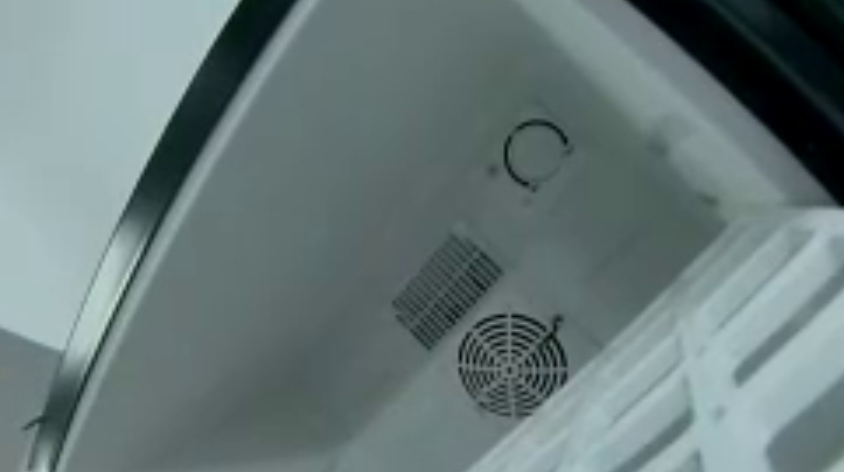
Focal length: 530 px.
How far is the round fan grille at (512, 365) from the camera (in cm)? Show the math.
Real size ≈ 7.7 cm
Endpoints: (460, 365), (565, 365)
Size in pixels = 565 - 460 = 105 px
Distance from the camera = focal length * real size / size in pixels = 530 * 7.7 / 105 = 38.9 cm
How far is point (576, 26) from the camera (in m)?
0.15
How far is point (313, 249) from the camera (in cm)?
29.2
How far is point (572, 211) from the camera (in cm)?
34.7
